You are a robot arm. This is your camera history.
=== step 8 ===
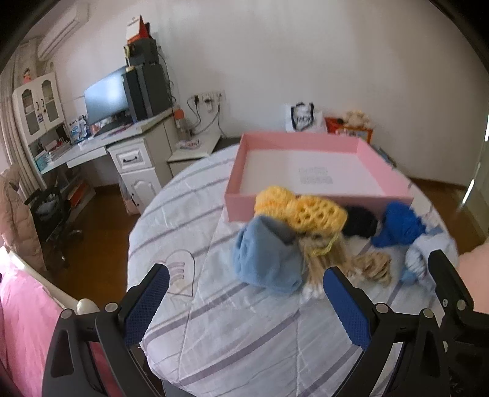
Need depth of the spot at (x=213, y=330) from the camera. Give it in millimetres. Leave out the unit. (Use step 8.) 215
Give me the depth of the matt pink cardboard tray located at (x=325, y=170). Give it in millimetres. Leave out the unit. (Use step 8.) 457
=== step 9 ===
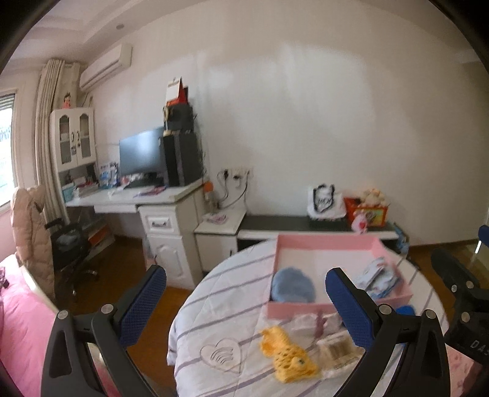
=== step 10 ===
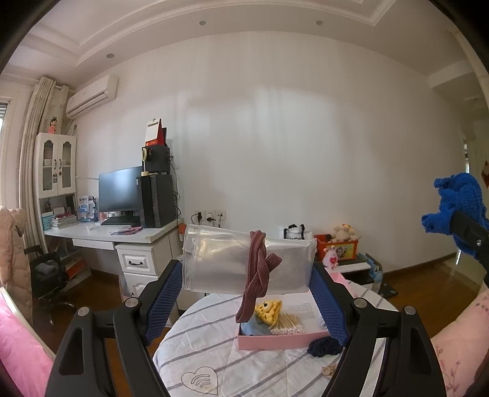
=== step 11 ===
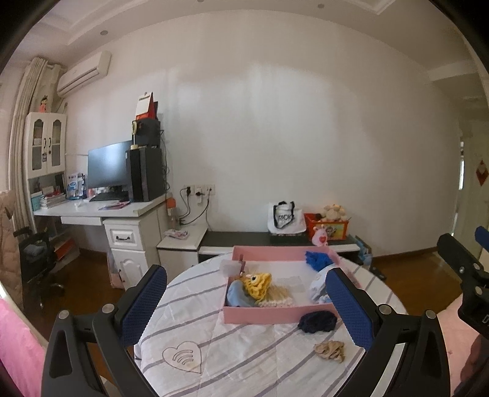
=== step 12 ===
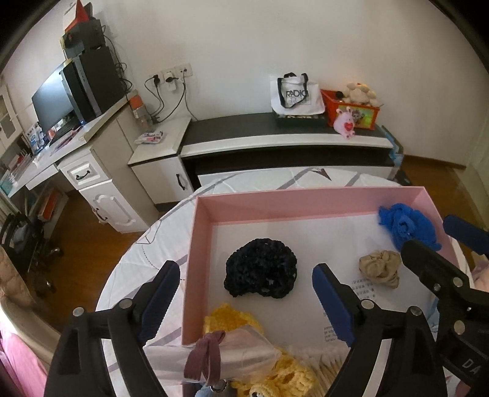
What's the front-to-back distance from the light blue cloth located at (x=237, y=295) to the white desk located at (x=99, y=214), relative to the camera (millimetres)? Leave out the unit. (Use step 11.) 803
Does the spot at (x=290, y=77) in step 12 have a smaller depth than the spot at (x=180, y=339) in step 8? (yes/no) no
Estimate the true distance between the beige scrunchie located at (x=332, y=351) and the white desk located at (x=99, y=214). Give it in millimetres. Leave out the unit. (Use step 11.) 1617
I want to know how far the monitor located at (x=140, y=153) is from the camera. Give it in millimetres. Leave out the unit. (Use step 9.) 1661
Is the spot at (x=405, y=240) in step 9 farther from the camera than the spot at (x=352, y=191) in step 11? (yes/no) no
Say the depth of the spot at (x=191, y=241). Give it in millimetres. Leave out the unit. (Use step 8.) 318
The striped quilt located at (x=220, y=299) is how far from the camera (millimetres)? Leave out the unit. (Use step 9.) 329
